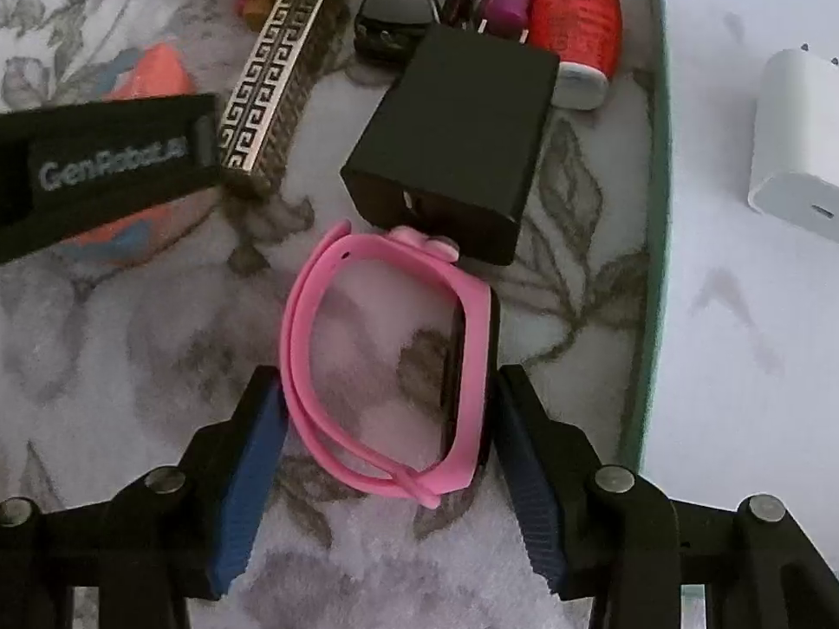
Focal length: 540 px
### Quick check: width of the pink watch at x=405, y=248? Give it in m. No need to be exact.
0.05 meters

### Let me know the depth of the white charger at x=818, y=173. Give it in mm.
97 millimeters

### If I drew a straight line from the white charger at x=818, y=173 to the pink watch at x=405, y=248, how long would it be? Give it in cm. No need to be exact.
11 centimeters

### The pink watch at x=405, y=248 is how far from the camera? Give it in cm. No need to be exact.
13 centimeters

